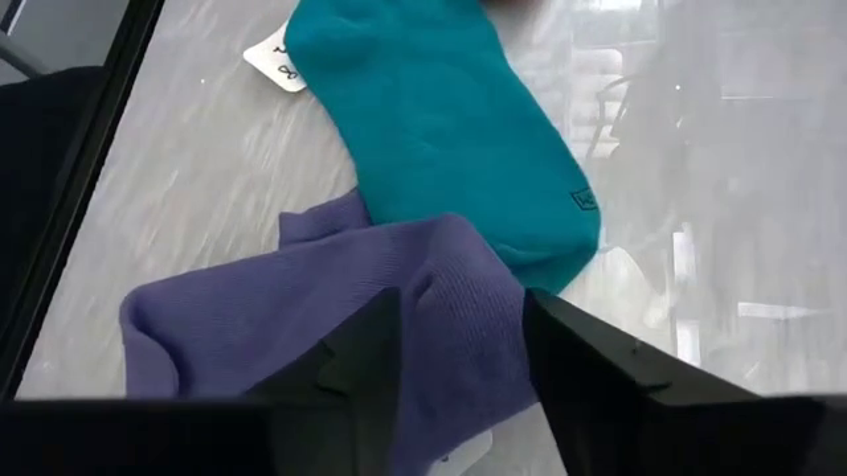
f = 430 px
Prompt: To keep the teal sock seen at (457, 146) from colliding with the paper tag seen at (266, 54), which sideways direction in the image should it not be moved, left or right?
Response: left

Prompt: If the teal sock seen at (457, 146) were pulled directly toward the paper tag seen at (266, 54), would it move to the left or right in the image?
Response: left

